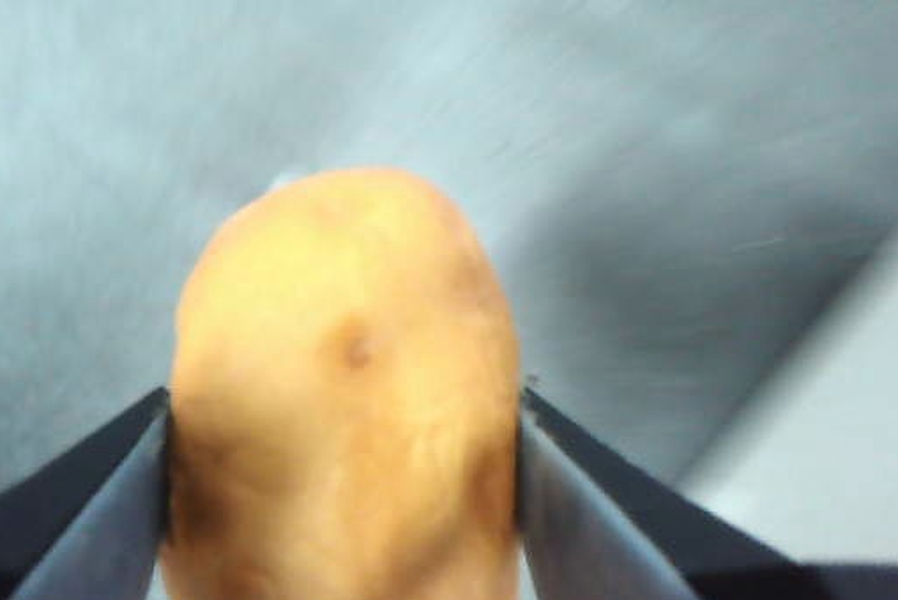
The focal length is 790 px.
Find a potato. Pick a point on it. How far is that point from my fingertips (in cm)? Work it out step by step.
Where the fingertips would meet: at (349, 406), depth ≈ 13.4 cm
Potato: at (345, 377), depth ≈ 10.2 cm
Forward = object depth − fingertip depth = 10.2 − 13.4 = -3.2 cm
Right of the fingertips ≈ 0.0 cm
Down from the fingertips ≈ -1.0 cm
Total distance = √(forward² + right² + down²) = √((-3.2)² + 0.0² + (-1.0)²) = 3.4 cm
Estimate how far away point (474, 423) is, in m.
0.108
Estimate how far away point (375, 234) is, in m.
0.114
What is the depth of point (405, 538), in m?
0.096
